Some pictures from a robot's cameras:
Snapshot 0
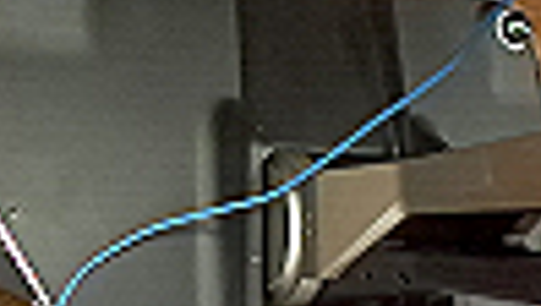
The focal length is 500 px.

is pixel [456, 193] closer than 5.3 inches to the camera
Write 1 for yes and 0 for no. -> 0
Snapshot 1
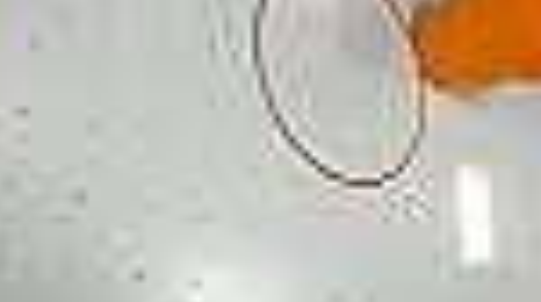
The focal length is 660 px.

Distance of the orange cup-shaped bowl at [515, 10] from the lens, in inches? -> From the viewpoint of this photo, the orange cup-shaped bowl at [515, 10] is 12.8 inches away.
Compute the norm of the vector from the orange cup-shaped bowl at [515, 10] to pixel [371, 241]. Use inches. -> The segment joining the orange cup-shaped bowl at [515, 10] and pixel [371, 241] has a length of 5.4 inches.
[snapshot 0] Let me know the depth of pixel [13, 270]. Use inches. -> Pixel [13, 270] is at a depth of 15.3 inches.
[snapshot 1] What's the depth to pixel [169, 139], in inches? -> From where the picture was taken, pixel [169, 139] is about 10.8 inches away.
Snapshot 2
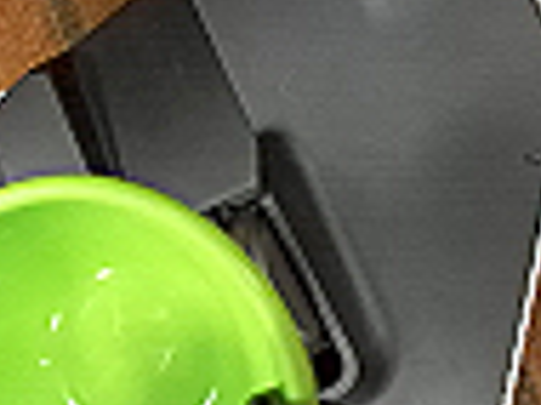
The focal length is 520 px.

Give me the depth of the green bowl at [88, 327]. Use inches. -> The z-distance from the camera to the green bowl at [88, 327] is 6.4 inches.
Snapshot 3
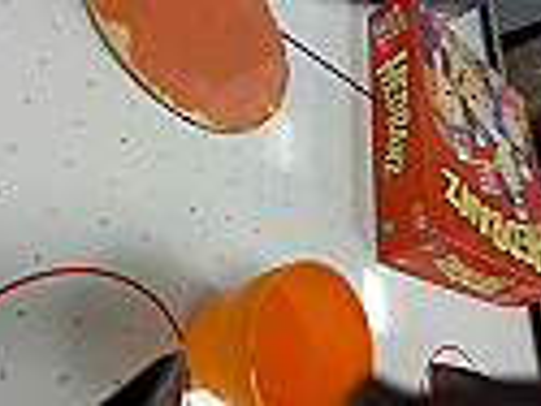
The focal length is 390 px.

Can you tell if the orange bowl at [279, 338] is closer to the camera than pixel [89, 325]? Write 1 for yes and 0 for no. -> 0
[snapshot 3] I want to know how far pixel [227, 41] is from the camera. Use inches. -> The distance between the lens and pixel [227, 41] is 11.3 inches.
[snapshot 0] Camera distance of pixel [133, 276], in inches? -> Pixel [133, 276] appears at a camera distance of 15.0 inches.
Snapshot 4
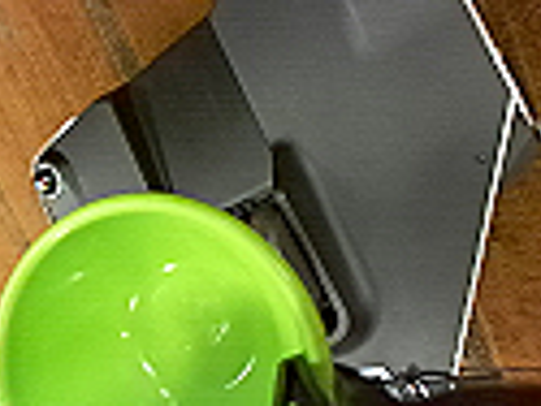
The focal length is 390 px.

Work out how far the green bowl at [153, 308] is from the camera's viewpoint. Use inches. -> In this image, the depth of the green bowl at [153, 308] is roughly 6.2 inches.
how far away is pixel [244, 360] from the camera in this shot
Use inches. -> Measured from the camera, pixel [244, 360] is 5.9 inches away.
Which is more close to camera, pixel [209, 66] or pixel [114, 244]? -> Checking pixel [209, 66] against pixel [114, 244], the one with less depth is pixel [114, 244].
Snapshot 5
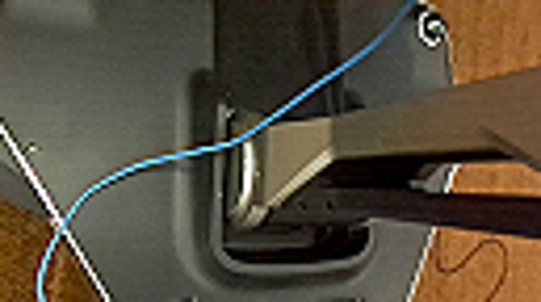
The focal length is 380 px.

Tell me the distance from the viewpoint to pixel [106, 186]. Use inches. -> The range from the camera to pixel [106, 186] is 14.4 inches.
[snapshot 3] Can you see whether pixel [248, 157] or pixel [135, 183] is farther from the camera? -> Comparing how far pixel [248, 157] and pixel [135, 183] are from the camera, the farther is pixel [248, 157].
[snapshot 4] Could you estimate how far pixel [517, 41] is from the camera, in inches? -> The estimated depth of pixel [517, 41] from the camera is 22.4 inches.
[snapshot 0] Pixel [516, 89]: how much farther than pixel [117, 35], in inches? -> The depth gap between pixel [117, 35] and the farther pixel [516, 89] is 6.9 inches.
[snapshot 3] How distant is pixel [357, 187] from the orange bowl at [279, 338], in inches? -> The real-world distance between the orange bowl at [279, 338] and pixel [357, 187] is approximately 6.9 inches.
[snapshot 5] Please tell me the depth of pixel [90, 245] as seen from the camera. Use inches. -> The estimated depth of pixel [90, 245] from the camera is 14.0 inches.
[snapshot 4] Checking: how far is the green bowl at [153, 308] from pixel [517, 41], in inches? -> The real-world distance between the green bowl at [153, 308] and pixel [517, 41] is approximately 24.9 inches.
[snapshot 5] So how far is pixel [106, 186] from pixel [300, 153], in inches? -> Pixel [106, 186] and pixel [300, 153] sit about 7.7 inches from each other.
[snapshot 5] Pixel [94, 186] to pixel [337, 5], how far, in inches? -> distance from pixel [94, 186] to pixel [337, 5] is roughly 16.2 inches
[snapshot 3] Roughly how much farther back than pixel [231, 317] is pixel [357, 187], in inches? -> Behind pixel [231, 317], at a greater camera distance, sits pixel [357, 187], by 7.2 inches.
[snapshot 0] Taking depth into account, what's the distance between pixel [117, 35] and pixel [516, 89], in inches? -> Pixel [117, 35] and pixel [516, 89] are 18.6 inches apart.
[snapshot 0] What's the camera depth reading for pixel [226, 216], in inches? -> Seen from the camera, pixel [226, 216] lies at a depth of 15.7 inches.
